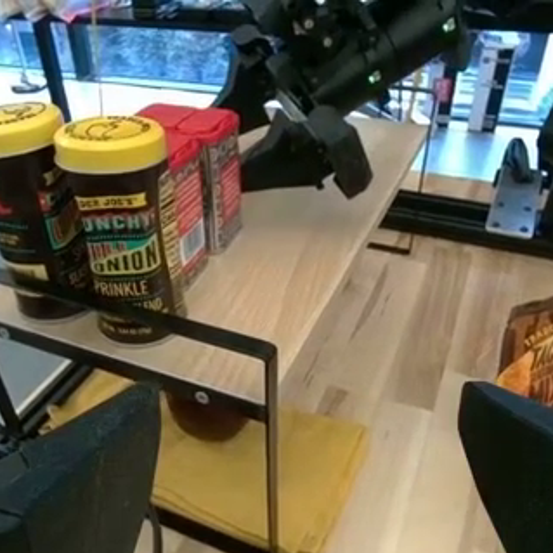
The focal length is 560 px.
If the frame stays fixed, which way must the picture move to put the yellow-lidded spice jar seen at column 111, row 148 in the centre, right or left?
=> right
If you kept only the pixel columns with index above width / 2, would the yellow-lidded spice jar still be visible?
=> no
